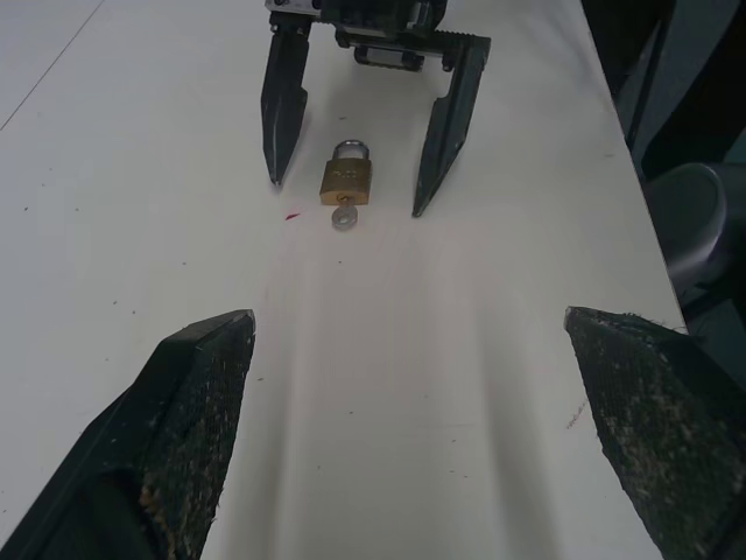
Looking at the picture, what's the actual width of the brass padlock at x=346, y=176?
Around 2.2 centimeters

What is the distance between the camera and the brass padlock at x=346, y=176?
Around 21.8 centimeters

